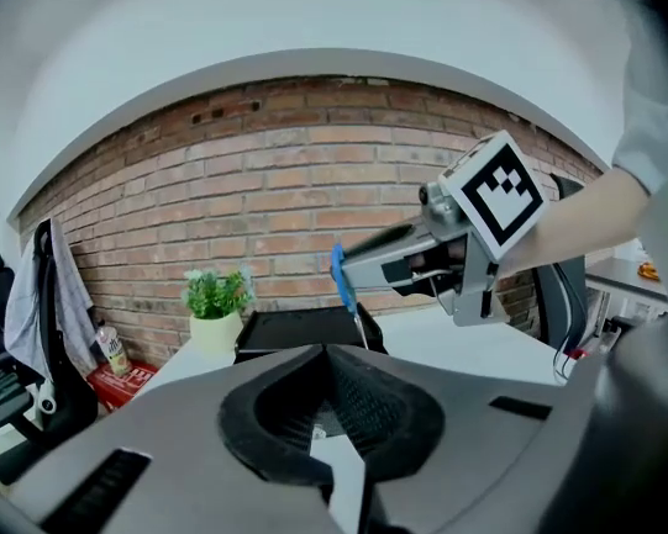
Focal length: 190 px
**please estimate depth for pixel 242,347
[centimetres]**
That's 27.8 cm.

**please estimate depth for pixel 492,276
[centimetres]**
That's 12.8 cm.

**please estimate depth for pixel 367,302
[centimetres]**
That's 54.4 cm.

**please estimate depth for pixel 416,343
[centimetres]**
That's 40.1 cm.

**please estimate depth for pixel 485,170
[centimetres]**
That's 10.0 cm.

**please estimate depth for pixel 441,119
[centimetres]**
That's 45.5 cm.

